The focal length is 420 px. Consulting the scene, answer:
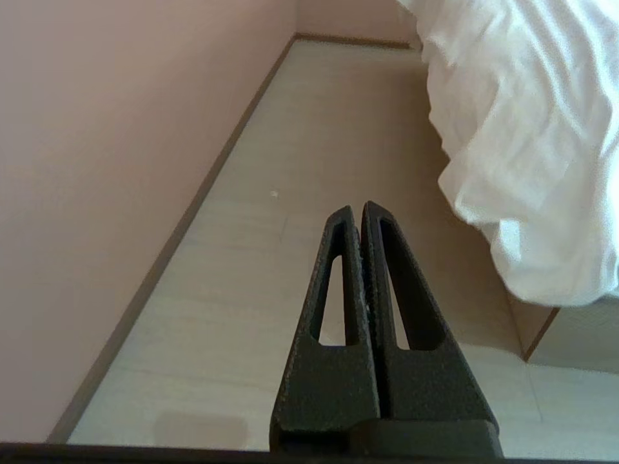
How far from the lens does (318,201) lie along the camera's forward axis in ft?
4.28

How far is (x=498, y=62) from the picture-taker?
63.8 cm

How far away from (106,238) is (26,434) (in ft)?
1.12

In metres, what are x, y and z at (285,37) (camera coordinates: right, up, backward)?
(-0.123, 1.045, -2.270)

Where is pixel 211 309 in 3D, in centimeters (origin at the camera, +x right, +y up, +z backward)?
(-22.6, -18.0, -97.7)

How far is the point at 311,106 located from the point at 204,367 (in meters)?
1.29

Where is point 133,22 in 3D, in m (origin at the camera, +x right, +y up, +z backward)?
(-0.336, 0.402, -0.817)

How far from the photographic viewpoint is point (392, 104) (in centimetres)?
187.7

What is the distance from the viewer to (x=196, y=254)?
111.1 centimetres

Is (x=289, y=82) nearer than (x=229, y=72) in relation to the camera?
No

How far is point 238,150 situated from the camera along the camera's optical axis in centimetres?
151.5

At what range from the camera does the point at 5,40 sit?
535mm

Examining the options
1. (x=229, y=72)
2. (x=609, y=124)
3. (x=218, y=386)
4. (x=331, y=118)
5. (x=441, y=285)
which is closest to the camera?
(x=609, y=124)

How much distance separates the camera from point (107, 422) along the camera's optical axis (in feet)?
2.52

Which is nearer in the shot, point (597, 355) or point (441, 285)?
point (597, 355)

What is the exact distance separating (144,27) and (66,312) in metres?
0.57

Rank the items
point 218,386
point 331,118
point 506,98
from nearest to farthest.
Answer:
point 506,98 → point 218,386 → point 331,118

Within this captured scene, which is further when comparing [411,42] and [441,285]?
[411,42]

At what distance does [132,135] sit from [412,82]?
1.60m

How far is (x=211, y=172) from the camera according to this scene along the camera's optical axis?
1.33m

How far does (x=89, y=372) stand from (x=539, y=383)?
901 millimetres

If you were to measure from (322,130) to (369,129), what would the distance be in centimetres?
19.3

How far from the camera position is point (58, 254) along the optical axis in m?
0.68
